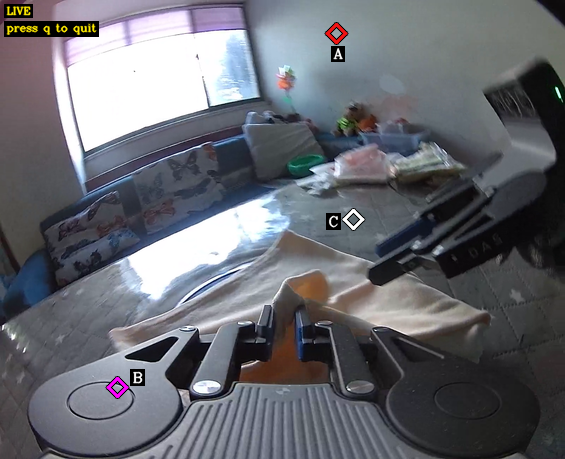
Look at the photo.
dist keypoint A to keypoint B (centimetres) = 236
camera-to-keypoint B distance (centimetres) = 5
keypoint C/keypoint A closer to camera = keypoint C
